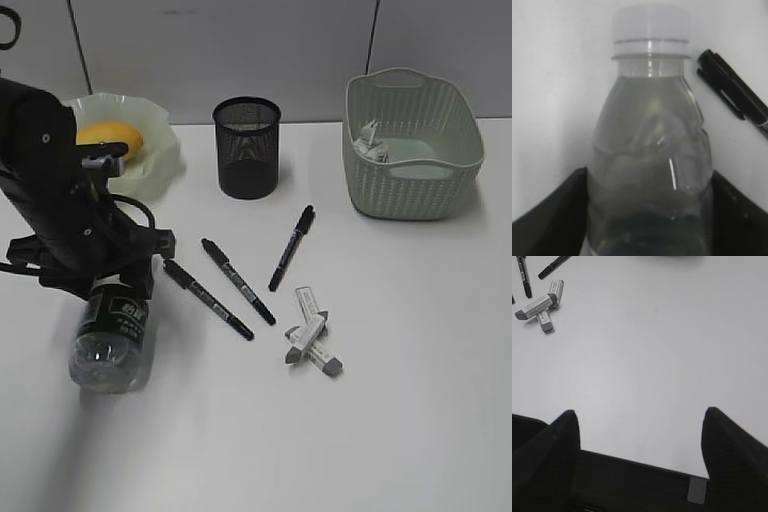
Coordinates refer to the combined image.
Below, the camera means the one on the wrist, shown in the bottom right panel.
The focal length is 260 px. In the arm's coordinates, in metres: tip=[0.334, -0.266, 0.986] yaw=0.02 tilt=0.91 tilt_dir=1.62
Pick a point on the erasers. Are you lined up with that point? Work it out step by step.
Erasers: at (537, 306)
Where the gripper would land if it went straight down: (648, 496)
Error right in the picture ≈ -0.158 m
Error up in the picture ≈ 0.237 m
Picture right, in the arm's axes = (cos(yaw), sin(yaw)) = (cos(0.02), sin(0.02)) = (1.000, 0.020)
Picture up, in the arm's axes = (-sin(yaw), cos(yaw)) = (-0.020, 1.000)
Move = error right × picture right + error up × picture up = -0.158 × (1.000, 0.020) + 0.237 × (-0.020, 1.000) = (-0.163, 0.234) m
New position = tip + move = (0.334, -0.266) + (-0.163, 0.234) = (0.171, -0.032) m
Distance to move = √((-0.163)² + 0.234²) = 0.285 m
Lined up (within 0.02 m)? 0.285 ≥ 0.02, so no
